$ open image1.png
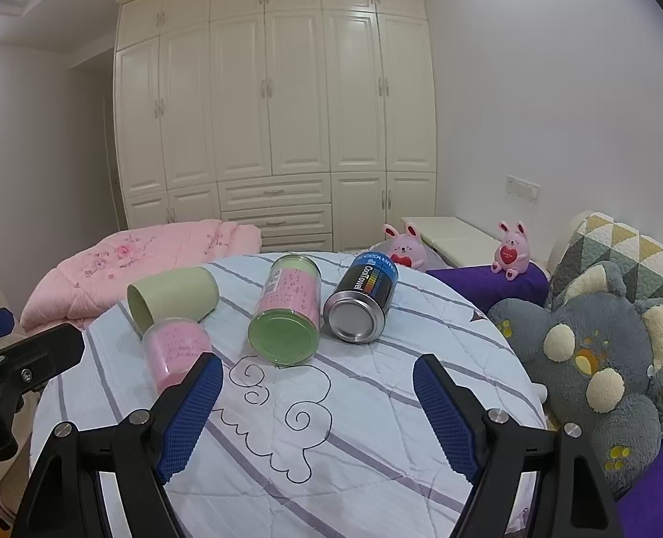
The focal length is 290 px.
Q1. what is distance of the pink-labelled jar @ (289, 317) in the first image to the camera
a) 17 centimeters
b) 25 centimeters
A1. b

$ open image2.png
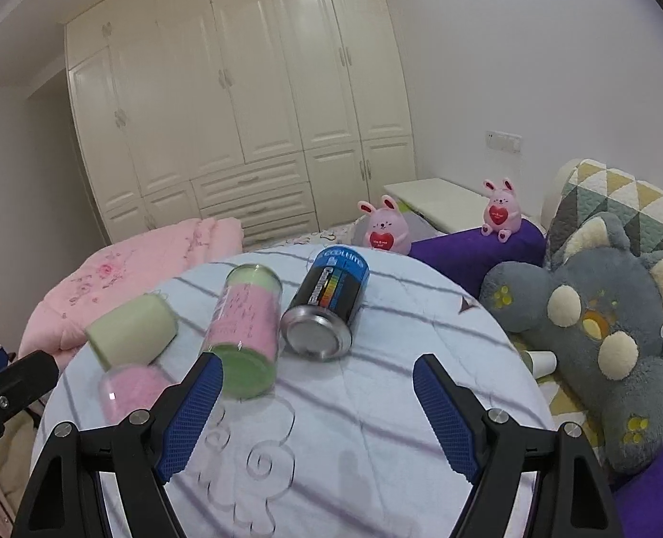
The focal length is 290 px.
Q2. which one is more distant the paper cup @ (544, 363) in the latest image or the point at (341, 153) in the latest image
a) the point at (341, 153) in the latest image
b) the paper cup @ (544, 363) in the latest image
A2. a

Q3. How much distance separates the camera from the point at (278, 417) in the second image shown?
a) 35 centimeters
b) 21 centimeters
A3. b

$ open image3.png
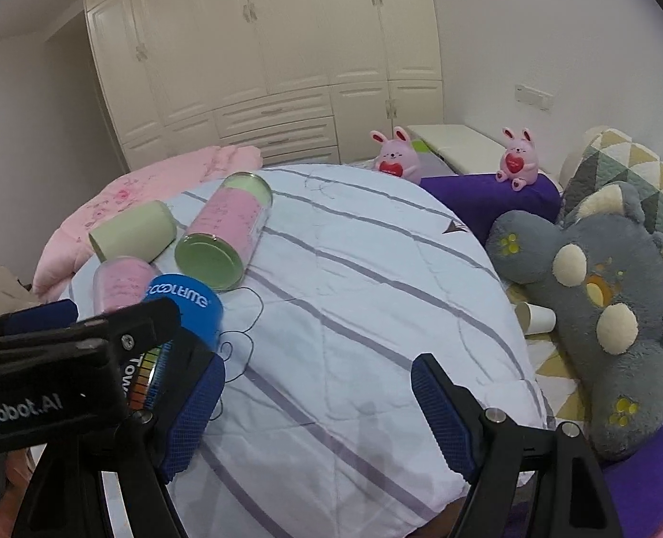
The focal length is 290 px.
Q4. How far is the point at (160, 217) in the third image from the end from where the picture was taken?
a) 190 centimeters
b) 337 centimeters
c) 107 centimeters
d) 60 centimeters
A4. a

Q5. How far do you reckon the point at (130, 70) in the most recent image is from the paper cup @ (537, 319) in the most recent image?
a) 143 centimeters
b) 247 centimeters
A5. b

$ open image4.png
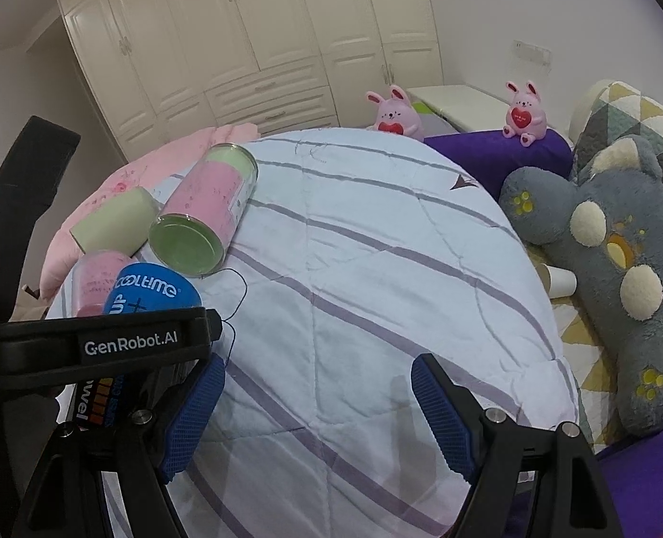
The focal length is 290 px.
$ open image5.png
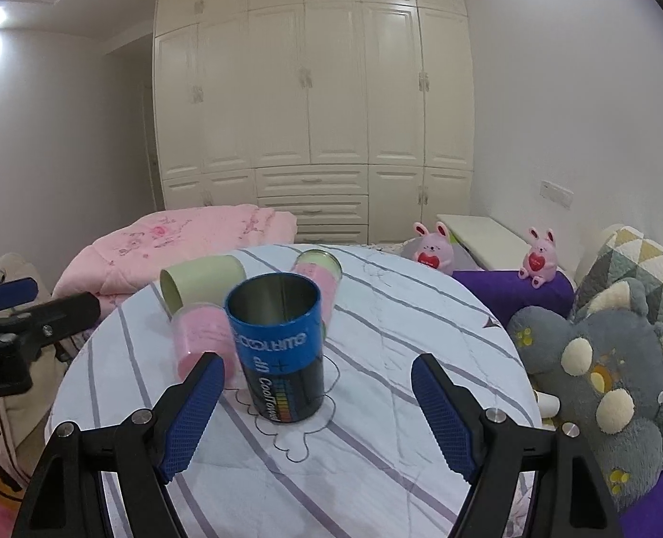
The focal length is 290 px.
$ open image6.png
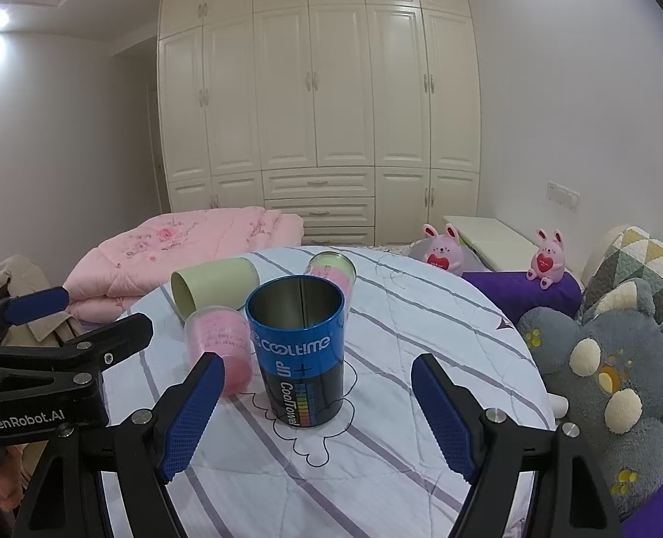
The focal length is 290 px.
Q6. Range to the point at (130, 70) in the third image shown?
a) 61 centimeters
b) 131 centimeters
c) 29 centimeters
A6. b

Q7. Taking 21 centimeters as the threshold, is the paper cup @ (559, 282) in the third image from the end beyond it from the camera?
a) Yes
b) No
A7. a

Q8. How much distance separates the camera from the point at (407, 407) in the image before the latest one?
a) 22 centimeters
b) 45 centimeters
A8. a

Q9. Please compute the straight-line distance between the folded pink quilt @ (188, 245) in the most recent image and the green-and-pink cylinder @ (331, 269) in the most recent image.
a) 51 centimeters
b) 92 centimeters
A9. b

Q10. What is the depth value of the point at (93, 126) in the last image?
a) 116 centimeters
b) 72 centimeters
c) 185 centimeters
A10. c

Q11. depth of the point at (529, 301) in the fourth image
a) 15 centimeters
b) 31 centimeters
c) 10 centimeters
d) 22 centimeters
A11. a

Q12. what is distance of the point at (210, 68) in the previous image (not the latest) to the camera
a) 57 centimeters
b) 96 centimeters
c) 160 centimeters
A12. c

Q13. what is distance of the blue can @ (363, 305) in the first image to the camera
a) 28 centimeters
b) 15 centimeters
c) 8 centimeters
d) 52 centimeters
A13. a

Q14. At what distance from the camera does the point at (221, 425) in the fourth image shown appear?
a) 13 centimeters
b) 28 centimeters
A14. a

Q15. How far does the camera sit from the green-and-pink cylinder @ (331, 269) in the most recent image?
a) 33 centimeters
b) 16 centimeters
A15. a

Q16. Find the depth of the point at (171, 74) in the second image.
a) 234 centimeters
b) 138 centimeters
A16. b

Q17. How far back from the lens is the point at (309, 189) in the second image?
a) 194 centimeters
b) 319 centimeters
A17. a

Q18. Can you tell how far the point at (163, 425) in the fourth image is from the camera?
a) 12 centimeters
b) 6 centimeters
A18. b

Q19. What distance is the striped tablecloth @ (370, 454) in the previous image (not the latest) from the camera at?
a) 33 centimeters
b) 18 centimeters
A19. b

